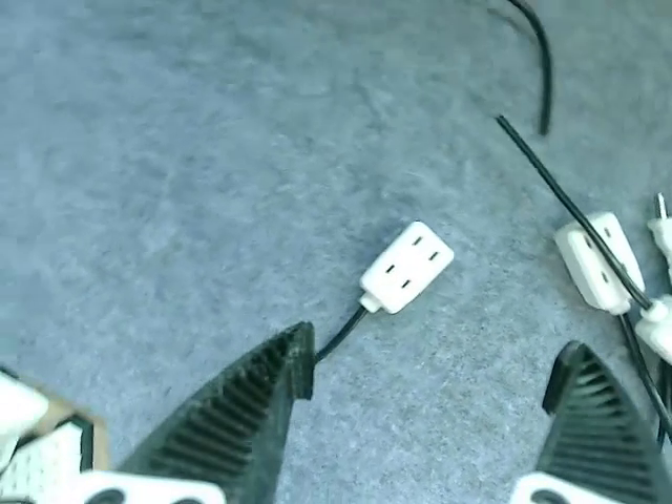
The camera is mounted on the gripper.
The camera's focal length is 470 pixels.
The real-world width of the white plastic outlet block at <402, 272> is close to 1.2 inches.
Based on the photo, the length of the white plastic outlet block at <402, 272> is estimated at 2.3 inches.
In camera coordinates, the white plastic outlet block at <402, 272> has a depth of 10.5 inches.
